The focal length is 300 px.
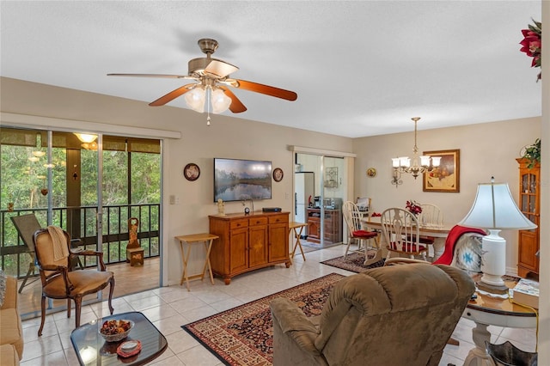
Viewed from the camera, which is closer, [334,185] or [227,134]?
[227,134]

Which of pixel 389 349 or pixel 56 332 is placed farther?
pixel 56 332

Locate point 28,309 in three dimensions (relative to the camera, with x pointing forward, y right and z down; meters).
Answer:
(3.14, -2.60, 1.34)

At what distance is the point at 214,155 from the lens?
452 centimetres

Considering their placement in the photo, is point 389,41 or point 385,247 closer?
point 389,41

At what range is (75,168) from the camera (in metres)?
3.52

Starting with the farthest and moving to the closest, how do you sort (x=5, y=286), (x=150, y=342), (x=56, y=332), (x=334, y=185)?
(x=334, y=185) > (x=56, y=332) > (x=5, y=286) > (x=150, y=342)

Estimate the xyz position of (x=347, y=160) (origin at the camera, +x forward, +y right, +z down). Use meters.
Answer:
(6.83, 1.67, -0.52)

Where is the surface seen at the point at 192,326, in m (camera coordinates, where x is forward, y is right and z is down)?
(2.91, -0.80, 1.41)

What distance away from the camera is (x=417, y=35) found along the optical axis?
6.88ft

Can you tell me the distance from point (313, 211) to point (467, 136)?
338 centimetres

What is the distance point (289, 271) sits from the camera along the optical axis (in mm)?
4695

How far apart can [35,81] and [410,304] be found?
12.7 feet

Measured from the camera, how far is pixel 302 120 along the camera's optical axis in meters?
5.01

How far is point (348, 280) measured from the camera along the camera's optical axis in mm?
1370

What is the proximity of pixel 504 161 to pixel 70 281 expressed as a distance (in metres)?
6.15

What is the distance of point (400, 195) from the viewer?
20.1 feet

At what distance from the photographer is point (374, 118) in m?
4.77

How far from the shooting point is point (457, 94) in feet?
11.4

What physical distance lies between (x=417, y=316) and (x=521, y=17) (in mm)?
1941

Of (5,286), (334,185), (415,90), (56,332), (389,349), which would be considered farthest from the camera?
(334,185)

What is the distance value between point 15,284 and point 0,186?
120 cm

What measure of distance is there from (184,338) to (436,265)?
2.24 m
